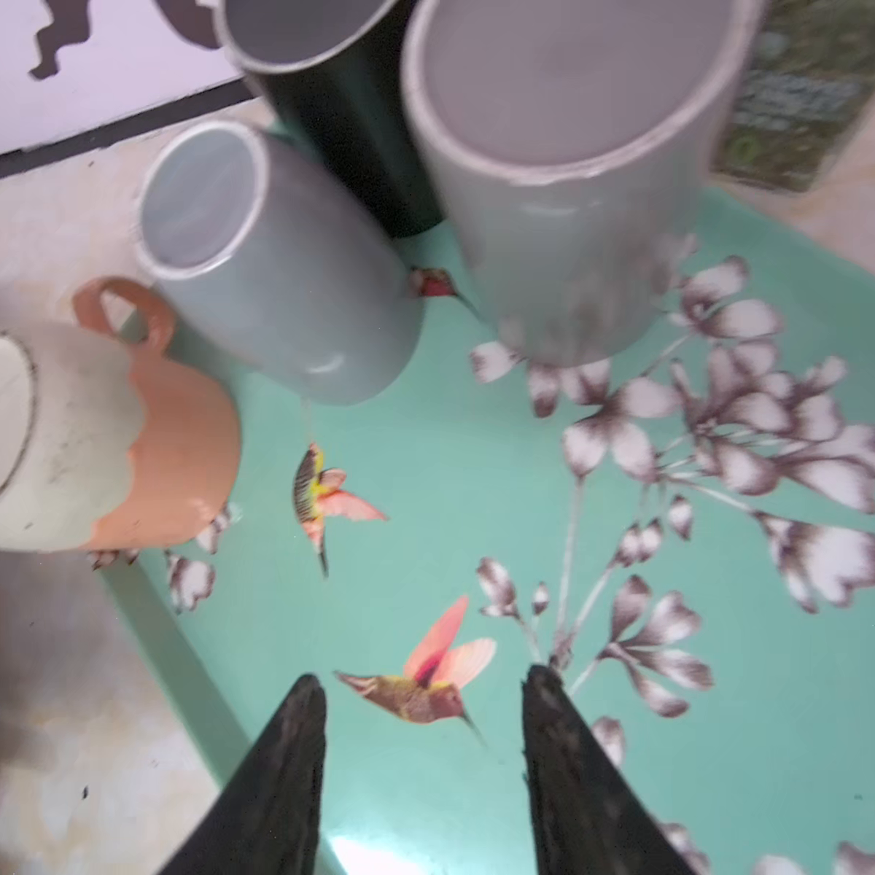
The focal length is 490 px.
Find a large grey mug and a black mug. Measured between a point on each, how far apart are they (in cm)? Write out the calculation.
Large grey mug: pixel (276, 268), depth ≈ 15.7 cm
Black mug: pixel (316, 52), depth ≈ 15.4 cm
Gap in the image plane ≈ 6.4 cm
Depth gap = 15.7 − 15.4 = 0.3 cm
Distance = √(gap in the image plane² + depth gap²) = √(6.4² + 0.3²) = 6.4 cm
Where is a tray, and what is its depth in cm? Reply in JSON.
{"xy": [845, 752], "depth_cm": 15.9}
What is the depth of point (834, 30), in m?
0.135
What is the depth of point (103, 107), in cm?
36.0
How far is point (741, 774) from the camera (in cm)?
16.6
